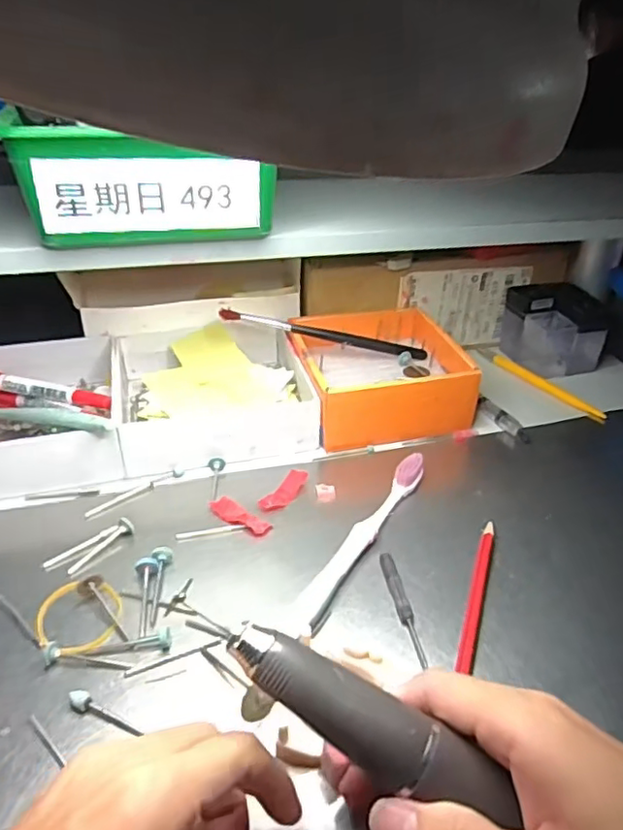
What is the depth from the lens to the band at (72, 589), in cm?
29.8
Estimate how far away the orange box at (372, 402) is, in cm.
47.1
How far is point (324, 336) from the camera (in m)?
0.473
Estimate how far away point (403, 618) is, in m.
0.306
